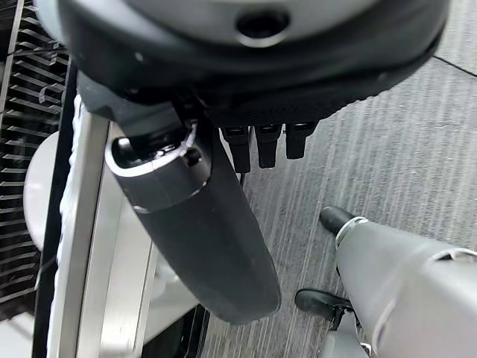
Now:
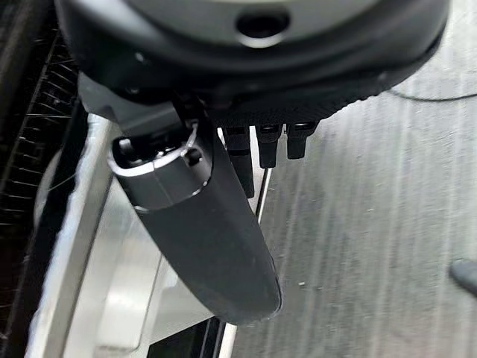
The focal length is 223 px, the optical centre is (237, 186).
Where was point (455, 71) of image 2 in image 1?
hidden
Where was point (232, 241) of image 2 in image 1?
on the gripper
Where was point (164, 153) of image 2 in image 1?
moved
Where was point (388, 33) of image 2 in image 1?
on the gripper
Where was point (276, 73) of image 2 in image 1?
on the gripper
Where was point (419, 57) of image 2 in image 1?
on the gripper
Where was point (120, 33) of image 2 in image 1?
on the gripper
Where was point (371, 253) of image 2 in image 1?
[263, 202]
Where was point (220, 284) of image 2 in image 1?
on the gripper
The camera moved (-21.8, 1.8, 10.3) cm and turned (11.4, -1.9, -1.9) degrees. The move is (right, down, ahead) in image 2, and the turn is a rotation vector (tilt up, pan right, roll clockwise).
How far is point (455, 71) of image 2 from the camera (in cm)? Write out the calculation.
Match in image 1: hidden, so can't triangulate
Depth ≈ 53.5 cm
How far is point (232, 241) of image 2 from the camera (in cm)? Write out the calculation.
Match in image 1: it moves with the camera, so can't triangulate
Depth ≈ 7.8 cm
